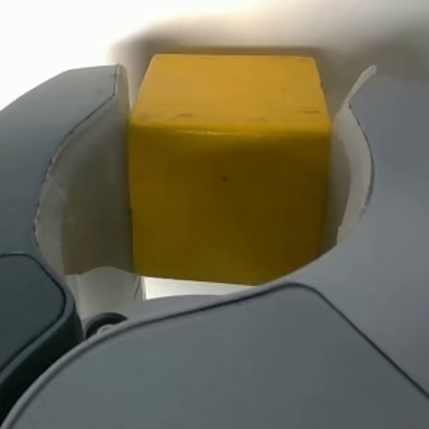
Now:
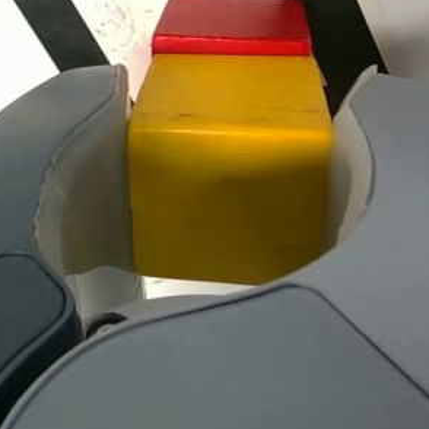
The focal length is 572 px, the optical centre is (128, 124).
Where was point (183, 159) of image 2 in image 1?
moved
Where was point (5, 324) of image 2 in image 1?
on the gripper
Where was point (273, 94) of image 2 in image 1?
moved
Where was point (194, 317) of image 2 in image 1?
on the gripper
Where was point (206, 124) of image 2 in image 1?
moved
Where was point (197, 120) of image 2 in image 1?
moved
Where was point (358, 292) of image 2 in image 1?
on the gripper
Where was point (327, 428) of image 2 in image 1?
on the gripper
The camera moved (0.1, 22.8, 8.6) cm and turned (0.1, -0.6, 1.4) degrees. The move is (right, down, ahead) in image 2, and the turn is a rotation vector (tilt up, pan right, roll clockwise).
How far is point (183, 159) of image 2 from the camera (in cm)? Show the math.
Same point in image 1: it moved, so can't triangulate
Estimated depth ≈ 11.3 cm
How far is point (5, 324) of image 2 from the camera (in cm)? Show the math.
Same point in image 1: it moves with the camera, so can't triangulate
Estimated depth ≈ 6.7 cm
